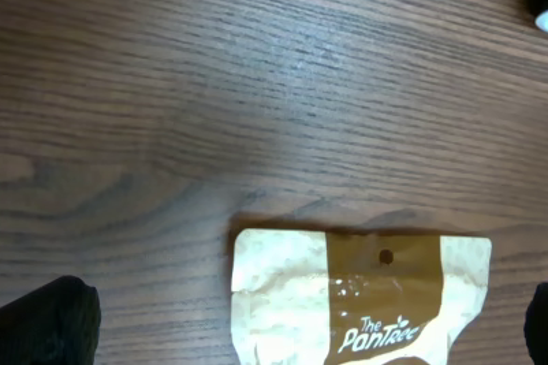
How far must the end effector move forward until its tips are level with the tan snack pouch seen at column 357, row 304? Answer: ~8.2 centimeters.
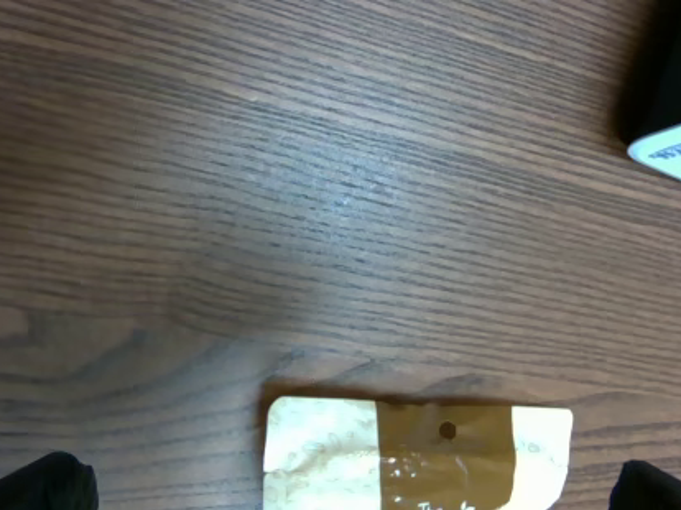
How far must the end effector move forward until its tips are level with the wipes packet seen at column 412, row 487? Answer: ~8.2 centimeters.
